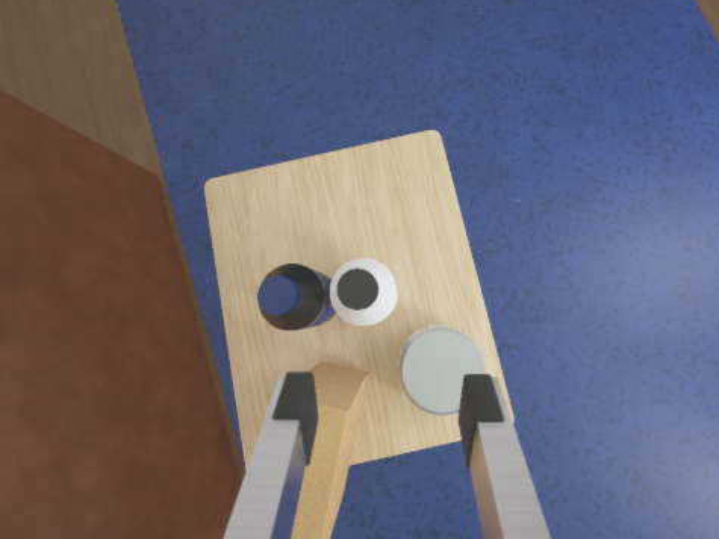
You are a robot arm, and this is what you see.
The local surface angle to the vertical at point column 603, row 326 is 90 deg.
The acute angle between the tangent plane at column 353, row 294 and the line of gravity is 90 deg.
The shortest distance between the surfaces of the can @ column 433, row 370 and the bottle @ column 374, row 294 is 3.2 centimeters.
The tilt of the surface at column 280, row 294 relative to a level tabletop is 0 deg.
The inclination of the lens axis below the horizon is 82 deg.
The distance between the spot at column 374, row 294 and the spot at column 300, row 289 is 7.3 centimeters.
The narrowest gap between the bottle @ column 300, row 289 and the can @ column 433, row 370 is 8.1 centimeters.
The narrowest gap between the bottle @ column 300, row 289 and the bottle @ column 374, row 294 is 0.7 centimeters.
